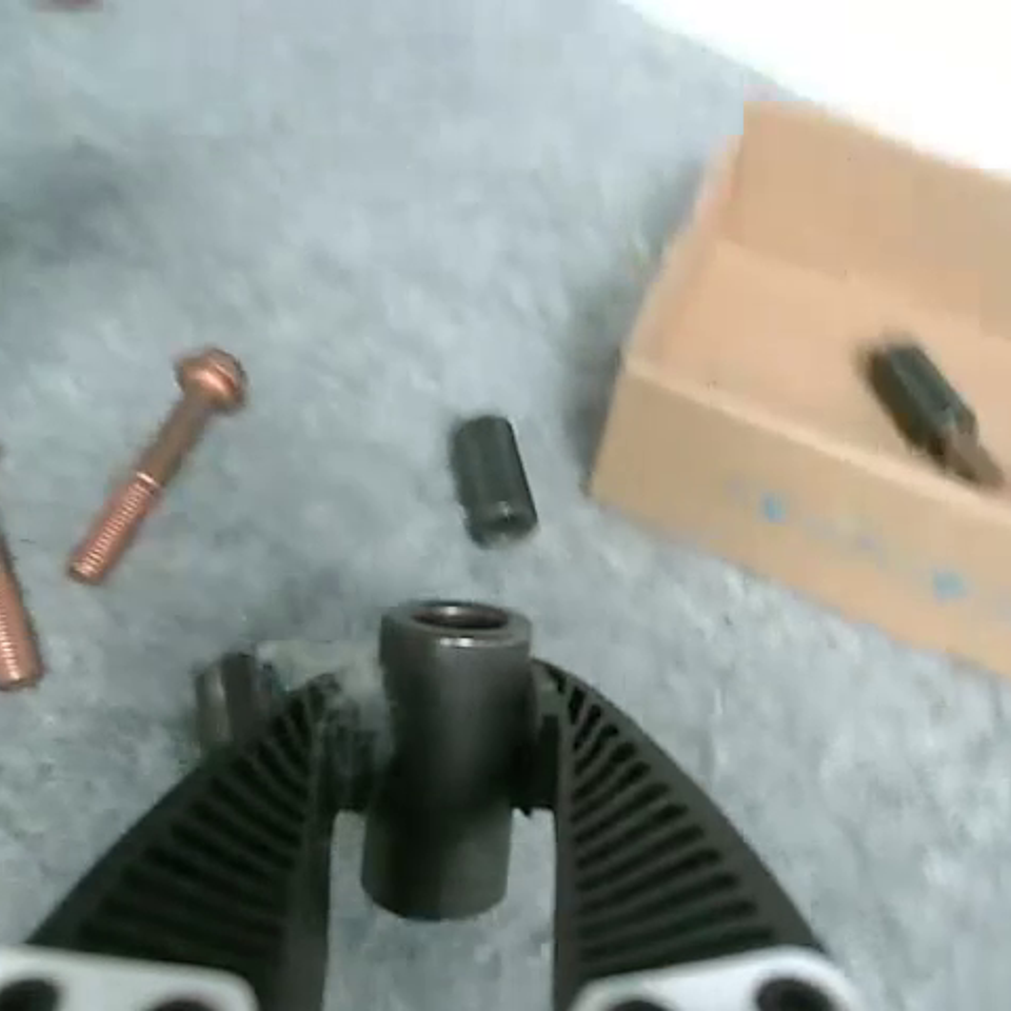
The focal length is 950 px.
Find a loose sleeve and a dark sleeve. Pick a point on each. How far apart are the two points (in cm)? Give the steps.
Loose sleeve: pixel (491, 479), depth ≈ 24.7 cm
Dark sleeve: pixel (443, 809), depth ≈ 11.5 cm
Gap across the image ≈ 4.4 cm
Depth gap = 24.7 − 11.5 = 13.2 cm
Distance = √(gap across the image² + depth gap²) = √(4.4² + 13.2²) = 13.9 cm
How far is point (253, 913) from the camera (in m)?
0.08
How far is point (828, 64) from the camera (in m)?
0.43
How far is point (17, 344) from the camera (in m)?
0.27
